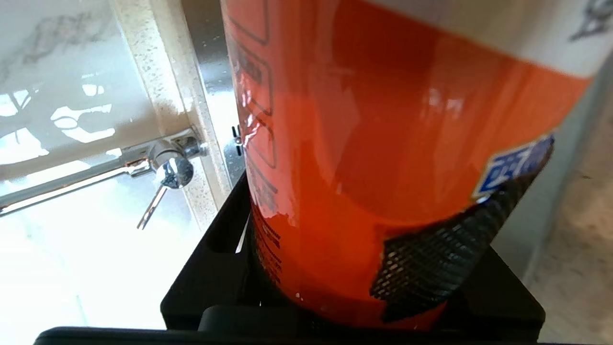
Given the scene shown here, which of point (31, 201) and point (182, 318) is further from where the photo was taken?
point (31, 201)

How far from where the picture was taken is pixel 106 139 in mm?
445

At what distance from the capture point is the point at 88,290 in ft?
1.655

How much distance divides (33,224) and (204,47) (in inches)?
13.43

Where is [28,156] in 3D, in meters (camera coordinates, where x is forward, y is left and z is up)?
(0.400, 0.363, 0.026)

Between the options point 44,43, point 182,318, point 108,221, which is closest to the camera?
point 182,318

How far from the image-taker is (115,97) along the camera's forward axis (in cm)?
43.3

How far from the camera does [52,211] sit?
1.435ft

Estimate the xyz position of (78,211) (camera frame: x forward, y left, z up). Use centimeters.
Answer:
(45.6, 33.8, -5.2)

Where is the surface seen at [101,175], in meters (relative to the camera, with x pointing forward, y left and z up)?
(0.428, 0.286, 0.002)

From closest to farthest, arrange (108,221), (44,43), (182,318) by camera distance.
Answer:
(182,318) < (44,43) < (108,221)

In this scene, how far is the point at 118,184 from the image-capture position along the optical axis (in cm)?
47.4

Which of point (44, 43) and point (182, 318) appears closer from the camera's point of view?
point (182, 318)

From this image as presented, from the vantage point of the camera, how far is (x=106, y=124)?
439 mm

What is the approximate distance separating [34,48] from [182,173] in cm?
22.0

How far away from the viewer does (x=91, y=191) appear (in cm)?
45.5

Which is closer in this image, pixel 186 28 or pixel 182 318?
pixel 182 318

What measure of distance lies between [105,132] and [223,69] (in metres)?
0.199

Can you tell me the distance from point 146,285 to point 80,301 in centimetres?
9.8

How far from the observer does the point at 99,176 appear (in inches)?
16.81

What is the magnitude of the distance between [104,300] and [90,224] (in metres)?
0.148

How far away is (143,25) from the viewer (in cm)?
41.3

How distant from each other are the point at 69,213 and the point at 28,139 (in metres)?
0.116
